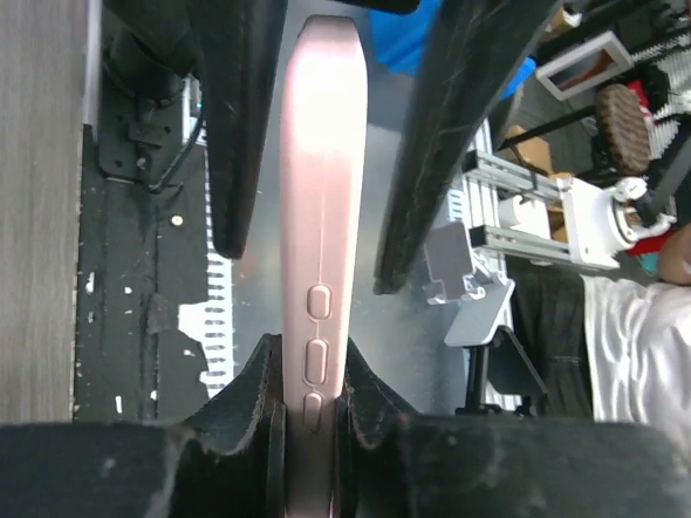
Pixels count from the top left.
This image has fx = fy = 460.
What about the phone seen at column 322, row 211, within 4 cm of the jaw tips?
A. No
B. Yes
A
